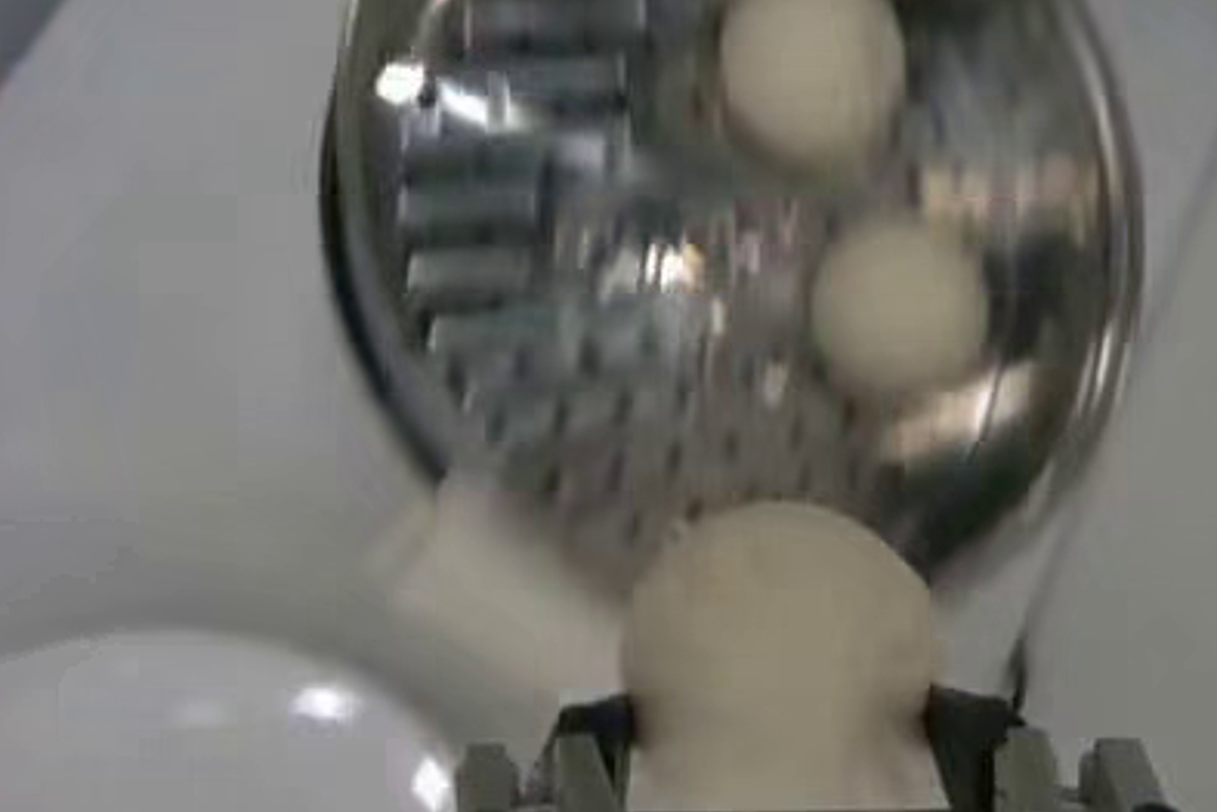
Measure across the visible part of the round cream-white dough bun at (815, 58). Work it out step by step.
Actual size ≈ 7.1 cm
Edge pixels: (721, 58), (903, 58)
Size in pixels = 903 - 721 = 182 px
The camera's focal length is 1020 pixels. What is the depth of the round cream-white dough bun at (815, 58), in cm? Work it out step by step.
Depth = focal length · actual size / size in pixels = 1020 · 7.1 / 182 = 39.8 cm
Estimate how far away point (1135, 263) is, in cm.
39.2
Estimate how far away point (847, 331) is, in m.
0.395
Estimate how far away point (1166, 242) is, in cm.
69.8
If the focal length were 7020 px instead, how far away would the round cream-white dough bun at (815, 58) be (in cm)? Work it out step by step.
Depth = focal length · actual size / size in pixels = 7020 · 7.1 / 182 = 273.9 cm
